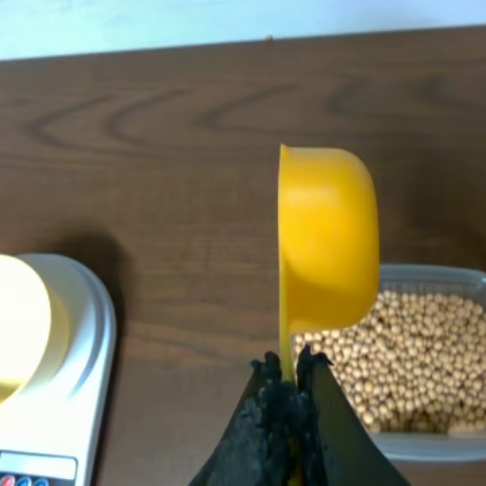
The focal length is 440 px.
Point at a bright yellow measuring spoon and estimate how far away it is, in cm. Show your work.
Pixel: (328, 209)
Edge pixels: (280, 262), (377, 262)
Size in the image = 377 - 280 = 97 px
Actual size ~ 2.4 cm
Depth = focal length * actual size / size in the image = 440 * 2.4 / 97 = 10.9 cm
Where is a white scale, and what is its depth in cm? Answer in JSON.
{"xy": [26, 446], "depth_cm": 33.6}
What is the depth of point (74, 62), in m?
0.510
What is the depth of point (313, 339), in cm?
29.3
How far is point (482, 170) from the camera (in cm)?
39.6
